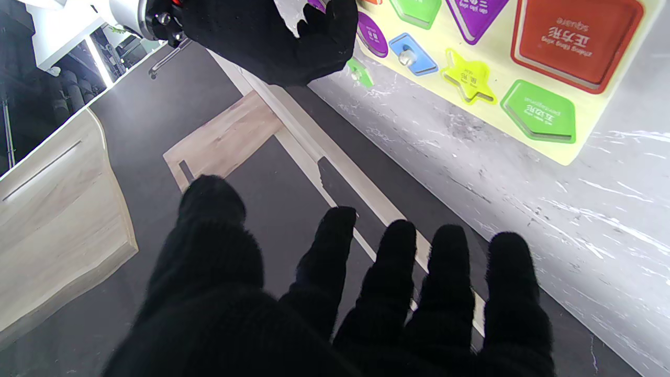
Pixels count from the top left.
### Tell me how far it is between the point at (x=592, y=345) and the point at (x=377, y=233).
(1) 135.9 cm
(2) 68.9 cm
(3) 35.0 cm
3

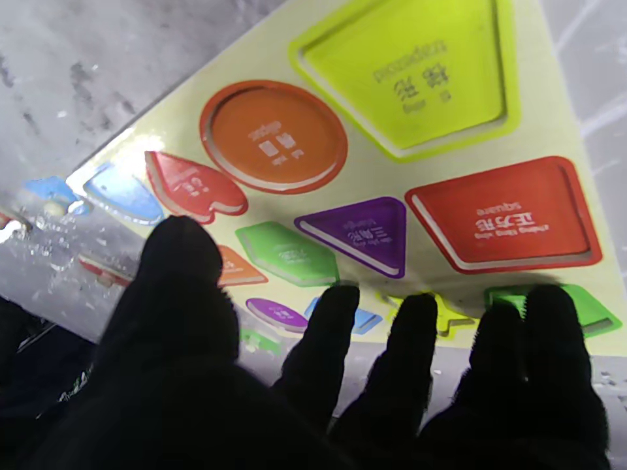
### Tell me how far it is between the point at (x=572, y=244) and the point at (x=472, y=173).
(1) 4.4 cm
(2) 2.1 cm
1

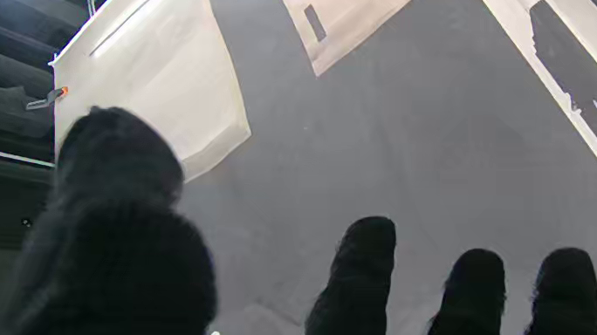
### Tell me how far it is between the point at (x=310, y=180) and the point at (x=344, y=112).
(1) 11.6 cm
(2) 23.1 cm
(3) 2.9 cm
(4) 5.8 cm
1

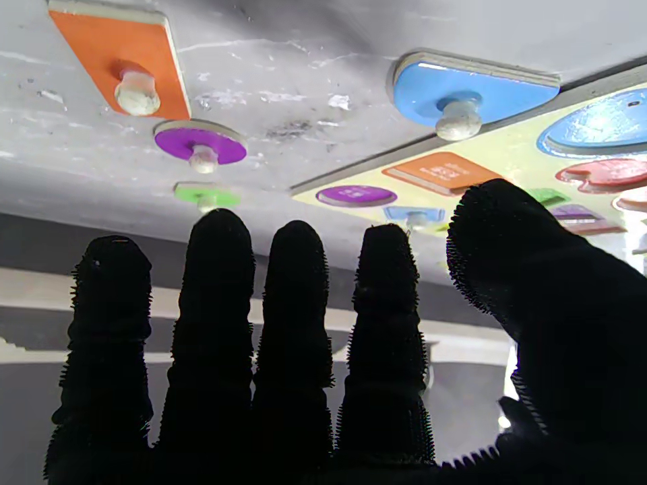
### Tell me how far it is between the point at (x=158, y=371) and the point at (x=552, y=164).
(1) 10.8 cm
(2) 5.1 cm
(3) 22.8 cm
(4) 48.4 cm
4

